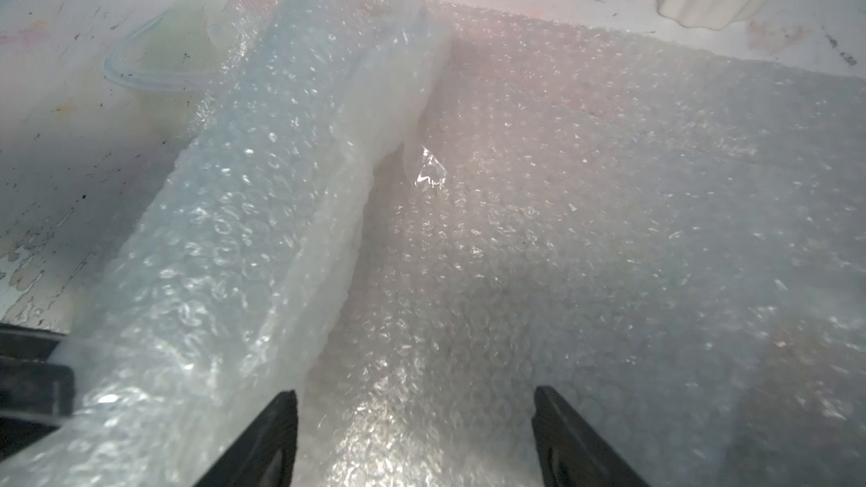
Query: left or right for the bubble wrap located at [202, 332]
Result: left
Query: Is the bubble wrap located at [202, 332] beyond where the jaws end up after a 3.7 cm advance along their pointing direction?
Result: nope
